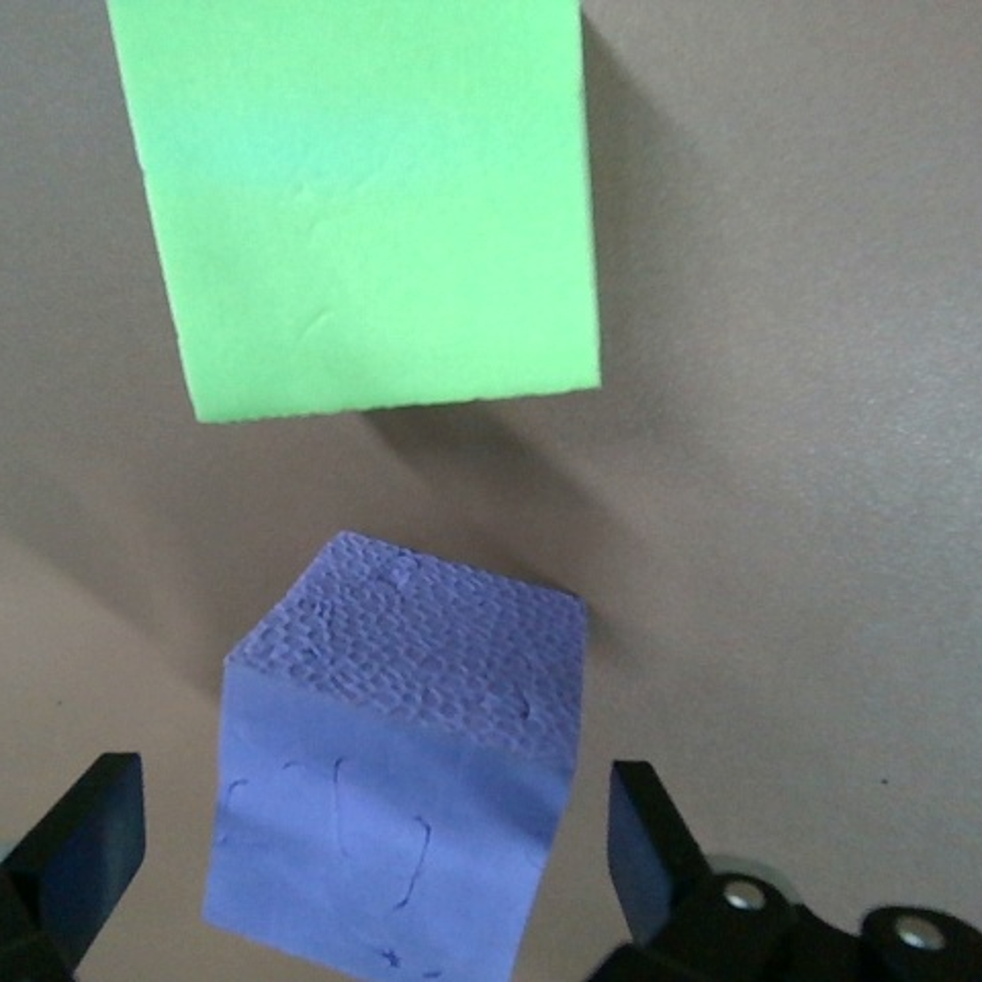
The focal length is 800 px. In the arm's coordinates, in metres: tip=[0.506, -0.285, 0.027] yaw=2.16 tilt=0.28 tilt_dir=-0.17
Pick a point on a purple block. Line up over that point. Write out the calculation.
Purple block: pixel (404, 788)
Where the gripper would land: (378, 799)
Offset right in the image ≈ 0.011 m
Offset up in the image ≈ 0.022 m
Image right, in the arm's axes = (cos(yaw), sin(yaw)) = (cos(2.16), sin(2.16)) = (-0.556, 0.831)
Image up, in the arm's axes = (-sin(yaw), cos(yaw)) = (-0.831, -0.556)
Move = offset right * image right + offset up * image up = 0.011 * (-0.556, 0.831) + 0.022 * (-0.831, -0.556) = (-0.024, -0.003) m
New position = tip + move = (0.506, -0.285) + (-0.024, -0.003) = (0.482, -0.288) m
Distance to move = sqrt((-0.024)^2 + (-0.003)^2) = 0.024 m
Lined up already (within 0.02 m)? 0.024 >= 0.02, so no
